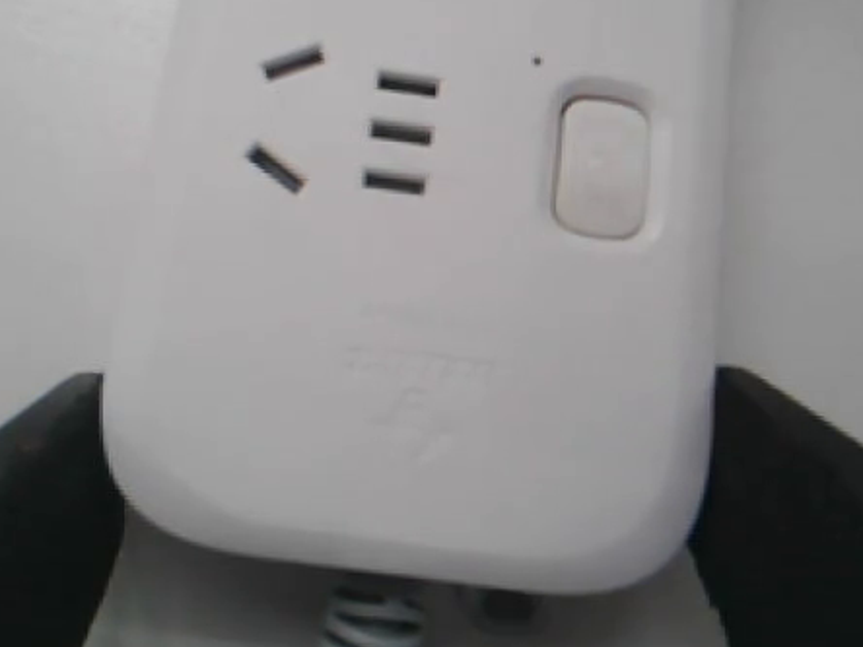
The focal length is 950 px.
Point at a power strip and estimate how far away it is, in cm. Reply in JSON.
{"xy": [414, 348], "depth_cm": 10.5}
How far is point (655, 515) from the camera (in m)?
0.104
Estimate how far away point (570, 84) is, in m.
0.115
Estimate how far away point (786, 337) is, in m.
0.142
